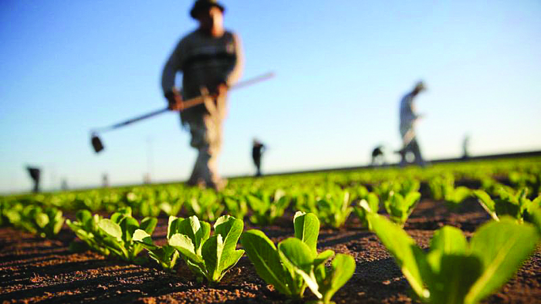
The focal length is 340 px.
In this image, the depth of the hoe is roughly 301cm.
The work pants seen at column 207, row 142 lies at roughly 334cm from the camera.
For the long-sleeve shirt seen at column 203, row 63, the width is 64cm.
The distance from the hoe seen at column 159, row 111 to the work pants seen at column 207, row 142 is 56cm.
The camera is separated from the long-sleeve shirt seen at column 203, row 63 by 341cm.
